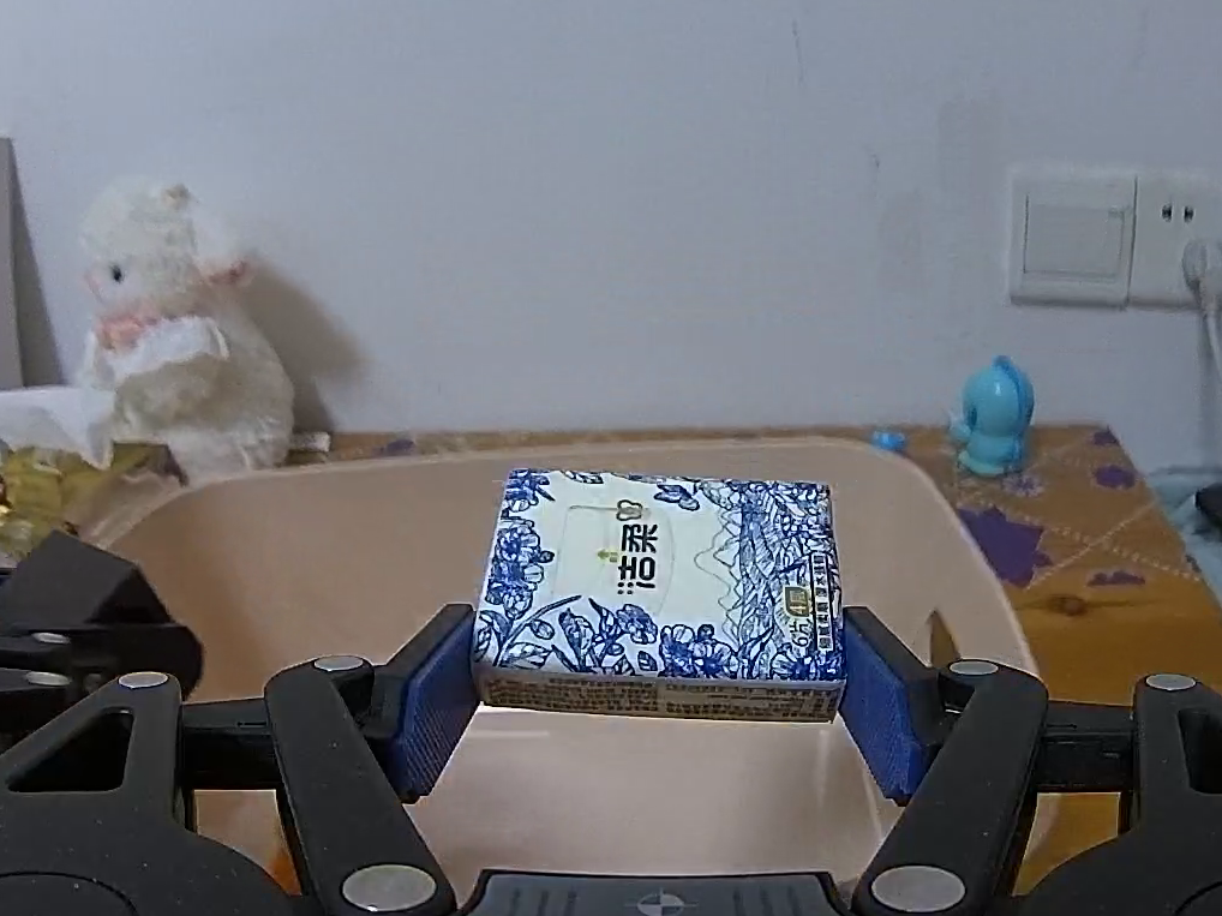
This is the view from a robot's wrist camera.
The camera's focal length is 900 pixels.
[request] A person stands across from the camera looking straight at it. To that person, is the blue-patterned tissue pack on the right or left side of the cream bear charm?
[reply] left
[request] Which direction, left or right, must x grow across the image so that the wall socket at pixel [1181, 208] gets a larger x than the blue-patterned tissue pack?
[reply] right
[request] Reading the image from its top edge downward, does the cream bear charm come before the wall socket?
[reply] no
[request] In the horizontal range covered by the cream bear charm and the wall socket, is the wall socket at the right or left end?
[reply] right
